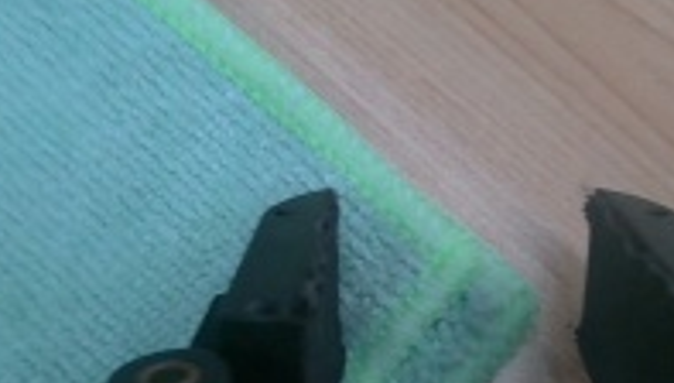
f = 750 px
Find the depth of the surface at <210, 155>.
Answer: Approx. 10.1cm
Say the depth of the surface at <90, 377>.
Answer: Approx. 9.2cm
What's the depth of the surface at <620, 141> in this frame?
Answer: Approx. 11.9cm
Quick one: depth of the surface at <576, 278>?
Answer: Approx. 11.2cm
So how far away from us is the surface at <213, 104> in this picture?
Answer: Approx. 10.4cm
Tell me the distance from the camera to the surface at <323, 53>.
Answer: Approx. 12.8cm
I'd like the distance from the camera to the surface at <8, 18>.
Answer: Approx. 11.2cm
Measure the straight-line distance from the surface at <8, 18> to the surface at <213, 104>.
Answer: Approx. 3.4cm
